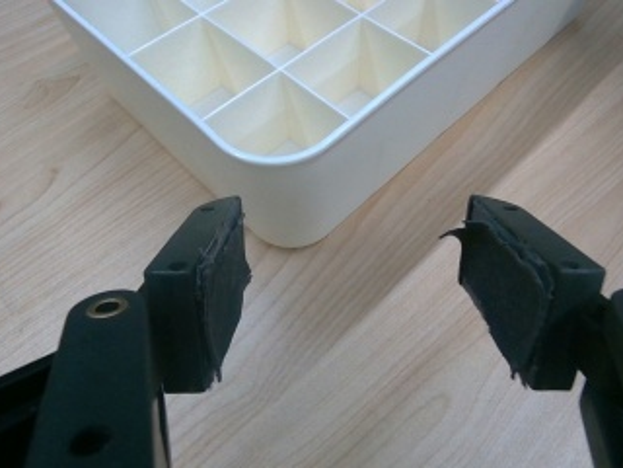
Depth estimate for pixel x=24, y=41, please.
0.31 metres.
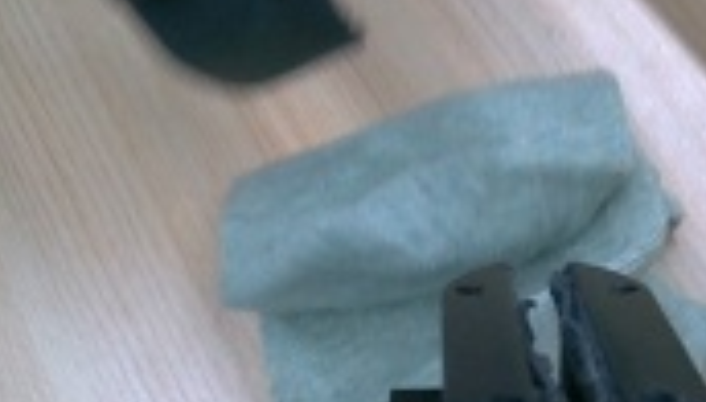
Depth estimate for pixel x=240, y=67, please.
0.10 metres.
